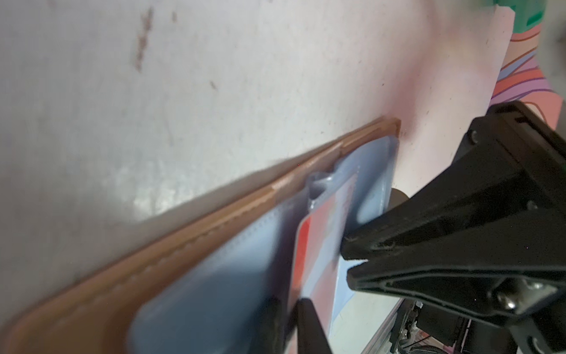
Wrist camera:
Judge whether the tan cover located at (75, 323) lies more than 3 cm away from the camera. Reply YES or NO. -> YES
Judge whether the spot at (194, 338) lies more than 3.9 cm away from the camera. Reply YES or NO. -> YES
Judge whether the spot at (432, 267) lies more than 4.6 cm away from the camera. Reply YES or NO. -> YES
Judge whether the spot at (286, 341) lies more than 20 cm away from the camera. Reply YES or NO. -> NO
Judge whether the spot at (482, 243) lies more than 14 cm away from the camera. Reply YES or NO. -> NO
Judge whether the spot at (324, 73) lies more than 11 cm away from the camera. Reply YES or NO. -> NO
